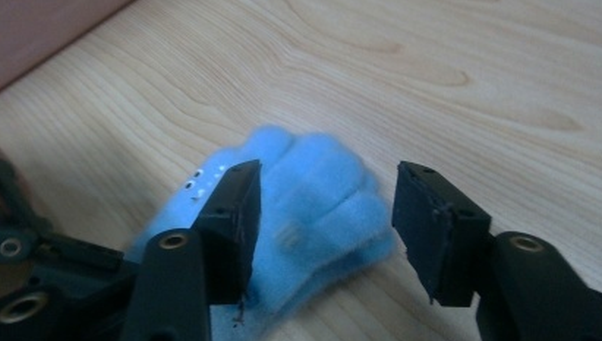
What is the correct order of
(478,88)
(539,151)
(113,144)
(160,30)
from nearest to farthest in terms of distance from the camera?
(539,151) < (478,88) < (113,144) < (160,30)

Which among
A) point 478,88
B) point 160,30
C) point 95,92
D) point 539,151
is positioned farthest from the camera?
point 160,30

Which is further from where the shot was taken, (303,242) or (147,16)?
(147,16)

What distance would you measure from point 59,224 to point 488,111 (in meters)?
0.23

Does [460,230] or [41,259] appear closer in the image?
[460,230]

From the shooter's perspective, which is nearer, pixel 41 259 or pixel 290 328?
pixel 41 259

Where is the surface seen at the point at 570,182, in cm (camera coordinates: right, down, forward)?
(11.2, 0.5, 13.2)

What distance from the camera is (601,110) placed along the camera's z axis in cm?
14.4

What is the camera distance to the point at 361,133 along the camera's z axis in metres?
0.16

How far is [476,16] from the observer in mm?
183

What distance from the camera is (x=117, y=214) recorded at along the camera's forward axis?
0.16 meters

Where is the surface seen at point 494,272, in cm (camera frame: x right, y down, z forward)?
(3.9, 2.1, 6.5)

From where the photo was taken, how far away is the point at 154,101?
19.6cm

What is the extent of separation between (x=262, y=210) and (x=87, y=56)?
8.27 inches

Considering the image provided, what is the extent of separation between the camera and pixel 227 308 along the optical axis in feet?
0.30

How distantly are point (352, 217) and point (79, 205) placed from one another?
0.482ft

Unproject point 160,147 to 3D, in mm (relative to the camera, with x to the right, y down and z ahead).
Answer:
(-79, -13, 178)

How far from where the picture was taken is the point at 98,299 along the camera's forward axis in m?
0.06

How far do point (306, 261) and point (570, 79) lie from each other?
15.4cm

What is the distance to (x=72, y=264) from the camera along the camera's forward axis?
3.86 inches

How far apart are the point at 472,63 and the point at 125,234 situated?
0.20 m

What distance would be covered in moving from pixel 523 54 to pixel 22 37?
1.026ft

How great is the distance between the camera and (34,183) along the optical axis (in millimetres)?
182
